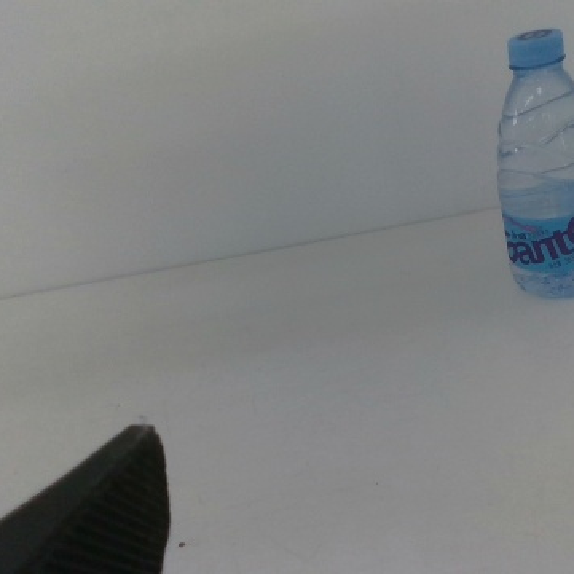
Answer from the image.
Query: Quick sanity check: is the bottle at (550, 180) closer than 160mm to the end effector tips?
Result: no
